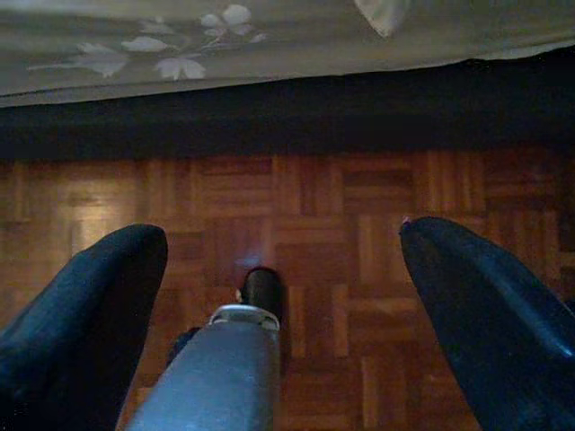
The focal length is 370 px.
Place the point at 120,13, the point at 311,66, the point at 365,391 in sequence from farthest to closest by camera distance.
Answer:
the point at 365,391 → the point at 311,66 → the point at 120,13

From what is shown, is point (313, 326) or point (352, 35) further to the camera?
point (313, 326)

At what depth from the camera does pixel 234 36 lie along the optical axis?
29.1 cm

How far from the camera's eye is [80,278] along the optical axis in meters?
0.07

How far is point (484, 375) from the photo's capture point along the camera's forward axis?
7.0 centimetres

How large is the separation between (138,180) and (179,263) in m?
0.17

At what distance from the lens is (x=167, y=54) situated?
0.31 metres

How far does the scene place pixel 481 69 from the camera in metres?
0.40

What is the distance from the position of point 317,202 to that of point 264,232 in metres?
0.11

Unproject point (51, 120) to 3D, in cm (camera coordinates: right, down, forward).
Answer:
(-27.0, -10.1, 40.1)

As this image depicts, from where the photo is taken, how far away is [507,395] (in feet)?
0.21

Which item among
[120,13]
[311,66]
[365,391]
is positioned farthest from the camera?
[365,391]

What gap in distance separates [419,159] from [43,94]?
0.57m

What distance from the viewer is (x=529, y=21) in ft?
1.07

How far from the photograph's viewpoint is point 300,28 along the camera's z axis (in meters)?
0.29

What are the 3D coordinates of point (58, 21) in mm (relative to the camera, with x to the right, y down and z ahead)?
(-174, -142, 267)

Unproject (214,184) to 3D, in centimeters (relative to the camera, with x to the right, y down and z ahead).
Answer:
(-14.1, -4.8, 66.6)

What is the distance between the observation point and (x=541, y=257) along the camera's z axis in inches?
25.55

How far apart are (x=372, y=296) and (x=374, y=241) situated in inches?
3.93

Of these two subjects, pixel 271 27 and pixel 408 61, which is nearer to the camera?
pixel 271 27

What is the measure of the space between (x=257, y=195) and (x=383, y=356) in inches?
14.65

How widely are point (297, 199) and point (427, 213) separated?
23.8cm

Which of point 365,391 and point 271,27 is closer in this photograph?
point 271,27
